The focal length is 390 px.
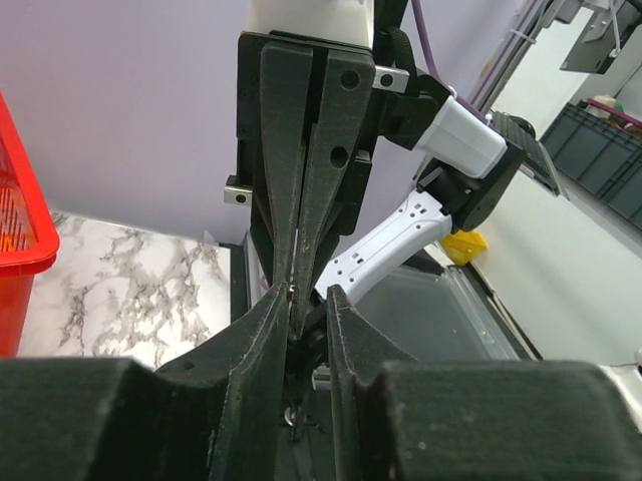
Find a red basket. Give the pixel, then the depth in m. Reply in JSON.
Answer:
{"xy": [20, 200], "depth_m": 0.316}

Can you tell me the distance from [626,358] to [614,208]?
769 millimetres

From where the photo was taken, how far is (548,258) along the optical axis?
7.843 ft

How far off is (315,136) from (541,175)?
0.62 m

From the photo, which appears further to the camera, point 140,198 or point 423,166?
point 423,166

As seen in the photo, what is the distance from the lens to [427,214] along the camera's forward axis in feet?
1.64

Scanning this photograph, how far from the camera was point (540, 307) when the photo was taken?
93.97 inches

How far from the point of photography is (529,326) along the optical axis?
2433 millimetres

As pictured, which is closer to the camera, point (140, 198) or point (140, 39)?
point (140, 39)

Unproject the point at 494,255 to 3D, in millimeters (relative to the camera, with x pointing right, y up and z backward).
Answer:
(1214, -69, -2789)

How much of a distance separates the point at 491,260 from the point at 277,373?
9.735ft

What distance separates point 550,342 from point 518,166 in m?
2.22

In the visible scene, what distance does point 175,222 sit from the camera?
2.426ft

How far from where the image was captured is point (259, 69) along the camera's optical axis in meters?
0.17

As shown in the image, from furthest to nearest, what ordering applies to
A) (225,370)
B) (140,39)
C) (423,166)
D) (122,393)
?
1. (423,166)
2. (140,39)
3. (225,370)
4. (122,393)

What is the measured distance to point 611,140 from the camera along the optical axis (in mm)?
2138

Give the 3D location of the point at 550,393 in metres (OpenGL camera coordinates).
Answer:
(0.019, -0.012, -0.032)

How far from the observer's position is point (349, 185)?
207 millimetres
